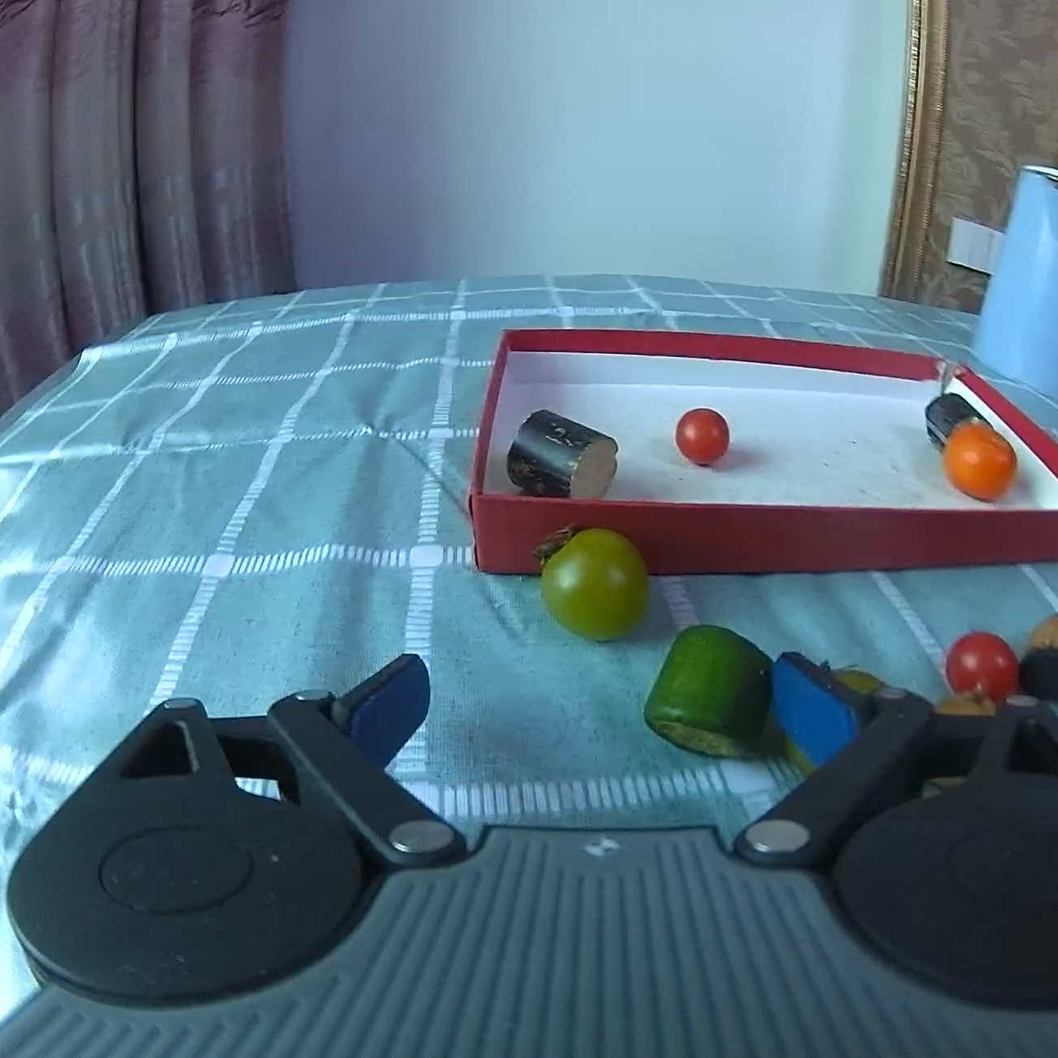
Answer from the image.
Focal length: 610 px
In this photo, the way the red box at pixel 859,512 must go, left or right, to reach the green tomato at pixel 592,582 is left.
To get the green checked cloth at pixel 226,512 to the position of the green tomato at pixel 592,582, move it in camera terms 16.5 centimeters right, 2.1 centimeters down and 5.5 centimeters back.
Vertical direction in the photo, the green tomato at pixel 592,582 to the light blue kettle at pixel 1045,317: up.
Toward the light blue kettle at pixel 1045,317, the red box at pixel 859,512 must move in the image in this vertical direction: up.
